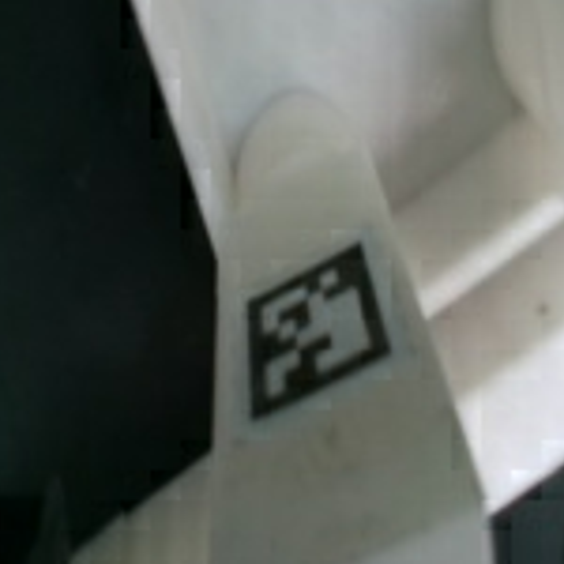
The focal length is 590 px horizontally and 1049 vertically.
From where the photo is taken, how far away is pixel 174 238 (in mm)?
154

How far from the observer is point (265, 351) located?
91mm

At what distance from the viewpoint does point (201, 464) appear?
171 millimetres

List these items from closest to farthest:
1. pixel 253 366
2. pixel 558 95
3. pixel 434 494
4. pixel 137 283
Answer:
1. pixel 434 494
2. pixel 253 366
3. pixel 558 95
4. pixel 137 283

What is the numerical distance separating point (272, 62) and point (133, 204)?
0.041m

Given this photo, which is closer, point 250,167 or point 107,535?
point 250,167

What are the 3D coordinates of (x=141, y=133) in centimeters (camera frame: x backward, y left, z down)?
(-14.6, 3.5, -2.1)

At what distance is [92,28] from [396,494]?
103mm

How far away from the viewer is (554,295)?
0.149m

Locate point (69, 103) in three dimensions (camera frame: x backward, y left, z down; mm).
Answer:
(-143, 51, -24)

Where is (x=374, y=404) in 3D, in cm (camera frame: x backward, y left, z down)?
(-7.8, -1.2, 0.9)

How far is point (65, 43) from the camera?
0.139 metres

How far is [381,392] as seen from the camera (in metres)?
0.079

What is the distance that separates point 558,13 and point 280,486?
7.9cm

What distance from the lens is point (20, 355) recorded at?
0.159m

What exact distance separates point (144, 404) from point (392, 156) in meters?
0.077

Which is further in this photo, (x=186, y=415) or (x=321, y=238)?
(x=186, y=415)

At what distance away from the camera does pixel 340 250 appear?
102 mm

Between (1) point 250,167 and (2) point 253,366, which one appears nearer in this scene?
(2) point 253,366

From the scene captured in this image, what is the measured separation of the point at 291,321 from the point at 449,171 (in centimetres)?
7.6

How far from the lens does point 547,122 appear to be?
0.423ft

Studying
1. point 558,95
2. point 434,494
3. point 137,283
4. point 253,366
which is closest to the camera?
point 434,494

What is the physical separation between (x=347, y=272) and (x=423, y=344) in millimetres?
18
